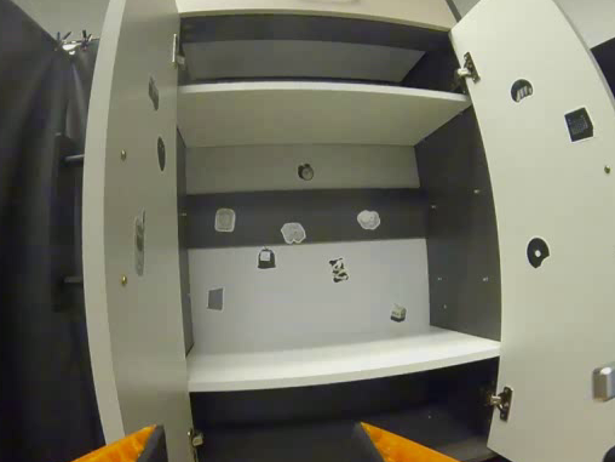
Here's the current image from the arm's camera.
The depth of pixel <275, 237> minus the depth of pixel <550, 432> comes out to 15.3 inches.
Behind pixel <143, 83>, at a greater camera distance, sits pixel <505, 12>, by 4.9 inches.
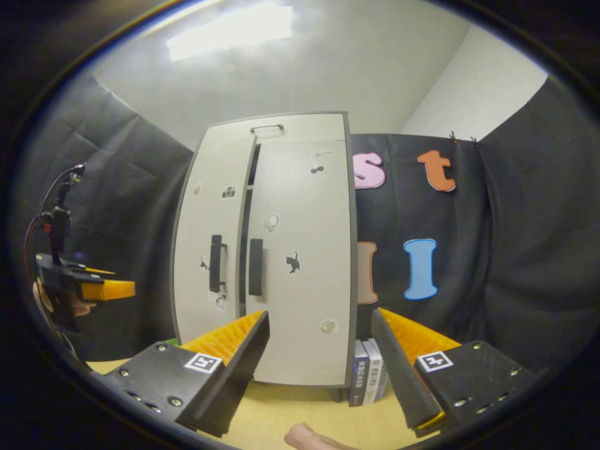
Behind pixel <235, 202>, at a greater camera distance, sits pixel <410, 113>, by 52.7 inches.
